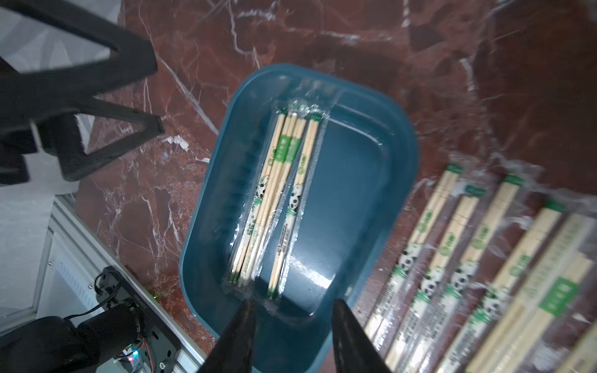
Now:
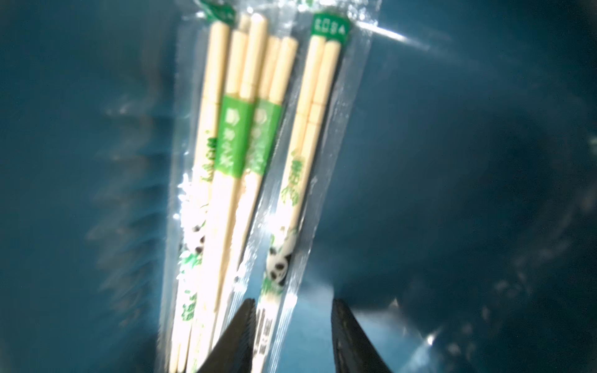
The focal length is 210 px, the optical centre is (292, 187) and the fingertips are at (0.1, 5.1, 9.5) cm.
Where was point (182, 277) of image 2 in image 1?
[252, 209]
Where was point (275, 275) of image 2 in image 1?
[293, 205]
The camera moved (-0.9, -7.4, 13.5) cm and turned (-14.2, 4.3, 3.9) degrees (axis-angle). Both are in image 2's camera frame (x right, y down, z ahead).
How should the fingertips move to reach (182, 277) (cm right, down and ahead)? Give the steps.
Same point in image 1: (252, 209)
Lens distortion: small
Without the rotation = (252, 209) rotated by (14.2, -4.3, -3.9) degrees = (235, 160)
Parallax in y = 160 - 277 = -117 px
Pixels from centre = 160 - 187 = -27 px
Depth = (focal length · move down - pixels from centre · move ahead) / parallax = (210 · (-7.4) - (-27) · 13.5) / (-117) = (-1554 - (-364.5)) / (-117) = -1189.5 / (-117) = 10.2 cm
Right of the camera ≈ -5.3 cm
Down from the camera ≈ 4.1 cm
Offset = (right, down, depth) - fingertips = (-5.3, 4.1, 10.2) - (0.1, 5.1, 9.5) = (-5.4, -1.0, 0.7) cm
Between the fingers? no
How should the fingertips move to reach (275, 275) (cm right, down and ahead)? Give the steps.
Same point in image 1: (293, 205)
Lens distortion: small
Without the rotation = (293, 205) rotated by (14.2, -4.3, -3.9) degrees = (277, 153)
Parallax in y = 153 - 275 = -122 px
Pixels from centre = 153 - 187 = -34 px
Depth = (focal length · move down - pixels from centre · move ahead) / parallax = (210 · (-7.4) - (-34) · 13.5) / (-122) = (-1554 - (-459)) / (-122) = -1095 / (-122) = 9.0 cm
Right of the camera ≈ -0.7 cm
Down from the camera ≈ 3.5 cm
Offset = (right, down, depth) - fingertips = (-0.7, 3.5, 9.0) - (0.1, 5.1, 9.5) = (-0.8, -1.6, -0.5) cm
Between the fingers? maybe
